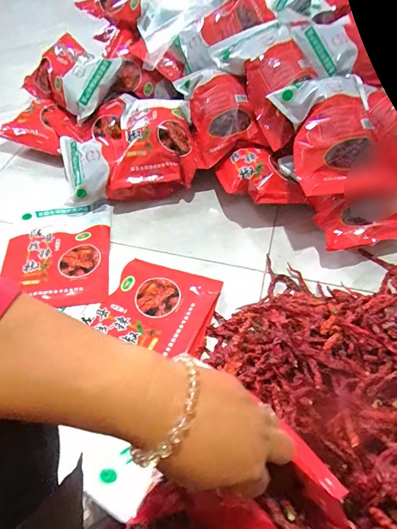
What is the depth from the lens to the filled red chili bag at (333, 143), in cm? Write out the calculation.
Edge pixels: (377, 90), (321, 195)
Physical size parallel to the image plane ≈ 24.6 cm
Size in pixels = √((377 − 321)² + (195 − 90)²) = 119 px
Focal length ≈ 360 px
Depth = focal length × physical size / size in pixels = 360 × 24.6 / 119 = 74.4 cm
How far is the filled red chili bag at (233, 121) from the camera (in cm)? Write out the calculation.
Edge pixels: (197, 84), (225, 157)
Physical size parallel to the image plane ≈ 19.2 cm
Size in pixels = √((225 − 197)² + (157 − 84)²) = 78 px
Depth = focal length × physical size / size in pixels = 360 × 19.2 / 78 = 88.6 cm
